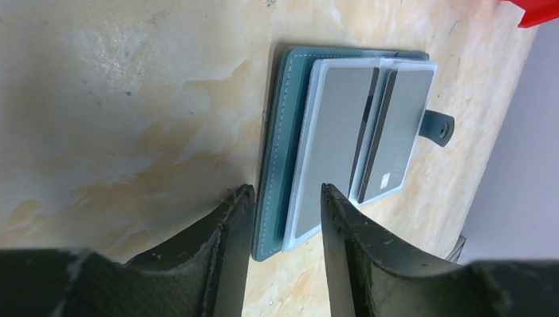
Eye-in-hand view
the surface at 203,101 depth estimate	11.9 centimetres
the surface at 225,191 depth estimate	14.3 centimetres
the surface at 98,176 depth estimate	10.1 centimetres
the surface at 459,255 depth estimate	74.0 centimetres
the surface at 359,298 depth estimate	7.2 centimetres
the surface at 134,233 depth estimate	11.8 centimetres
